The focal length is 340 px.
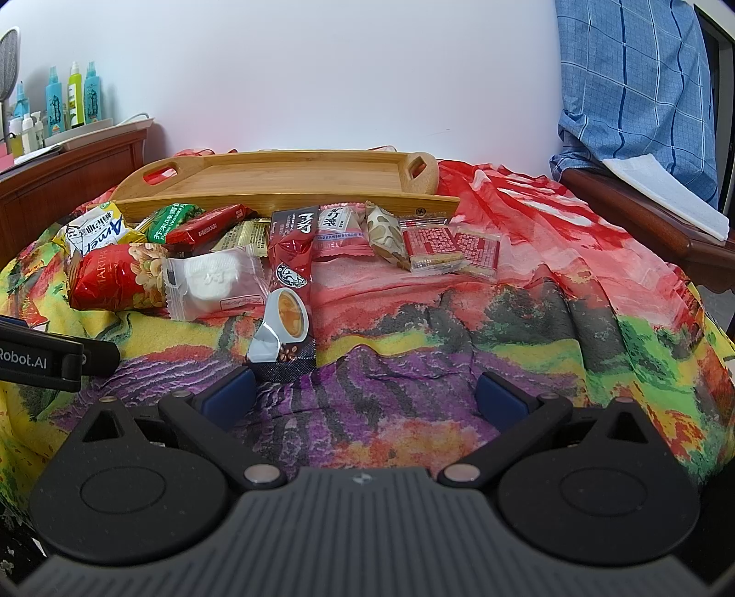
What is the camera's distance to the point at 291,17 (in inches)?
21.51

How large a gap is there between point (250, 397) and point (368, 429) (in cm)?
5.0

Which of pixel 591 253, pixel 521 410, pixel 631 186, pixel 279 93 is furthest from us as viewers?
pixel 279 93

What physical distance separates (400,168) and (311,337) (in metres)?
0.344

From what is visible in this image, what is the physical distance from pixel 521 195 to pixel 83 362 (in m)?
0.485

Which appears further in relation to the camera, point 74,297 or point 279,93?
point 279,93

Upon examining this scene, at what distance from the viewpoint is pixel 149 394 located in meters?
0.141

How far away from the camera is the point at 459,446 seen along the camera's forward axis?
12.8cm

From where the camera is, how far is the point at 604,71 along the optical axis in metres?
0.470

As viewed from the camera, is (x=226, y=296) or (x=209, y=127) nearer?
(x=226, y=296)

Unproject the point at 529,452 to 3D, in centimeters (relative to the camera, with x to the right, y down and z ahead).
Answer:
(3.6, 3.5, 6.3)

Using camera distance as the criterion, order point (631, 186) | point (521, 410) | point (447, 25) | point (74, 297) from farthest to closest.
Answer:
point (447, 25)
point (631, 186)
point (74, 297)
point (521, 410)

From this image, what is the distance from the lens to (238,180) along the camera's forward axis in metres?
0.387

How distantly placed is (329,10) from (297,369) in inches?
29.23

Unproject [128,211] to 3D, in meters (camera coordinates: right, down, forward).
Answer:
(-0.238, -0.084, 0.280)

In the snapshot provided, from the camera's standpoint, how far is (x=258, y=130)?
27.13 inches

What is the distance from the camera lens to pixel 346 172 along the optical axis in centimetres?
41.3

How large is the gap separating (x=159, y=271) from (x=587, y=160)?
0.754 m

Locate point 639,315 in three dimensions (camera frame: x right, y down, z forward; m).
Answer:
(0.202, 0.016, 0.191)

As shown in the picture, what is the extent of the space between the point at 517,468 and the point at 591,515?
1.9 cm

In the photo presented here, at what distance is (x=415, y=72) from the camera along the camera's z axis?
0.606 metres

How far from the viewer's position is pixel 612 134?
1.712ft

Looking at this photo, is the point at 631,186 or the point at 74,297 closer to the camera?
the point at 74,297
